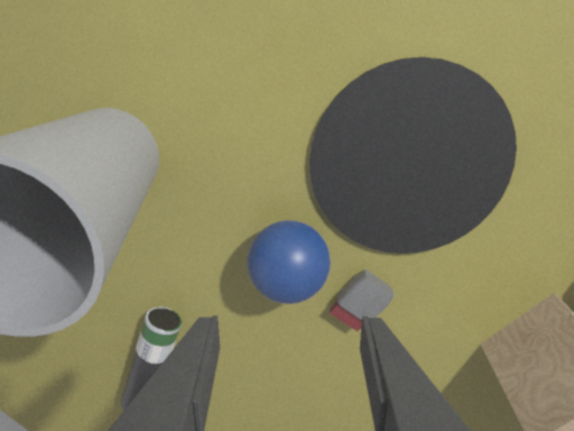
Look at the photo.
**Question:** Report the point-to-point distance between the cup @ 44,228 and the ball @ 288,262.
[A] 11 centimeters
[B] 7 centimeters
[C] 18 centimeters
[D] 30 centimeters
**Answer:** A

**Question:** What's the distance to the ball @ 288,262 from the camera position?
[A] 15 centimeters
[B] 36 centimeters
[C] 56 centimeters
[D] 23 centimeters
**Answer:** D

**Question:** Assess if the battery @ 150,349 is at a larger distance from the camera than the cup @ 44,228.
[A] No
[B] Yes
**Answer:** B

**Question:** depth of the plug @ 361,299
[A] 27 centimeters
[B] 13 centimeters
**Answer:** A

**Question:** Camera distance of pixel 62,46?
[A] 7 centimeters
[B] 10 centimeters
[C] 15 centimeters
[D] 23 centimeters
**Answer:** D

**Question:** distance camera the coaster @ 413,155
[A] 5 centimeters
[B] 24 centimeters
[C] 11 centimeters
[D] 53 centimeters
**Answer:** B

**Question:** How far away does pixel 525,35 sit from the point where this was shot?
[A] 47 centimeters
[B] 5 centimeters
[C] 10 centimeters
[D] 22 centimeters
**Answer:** D

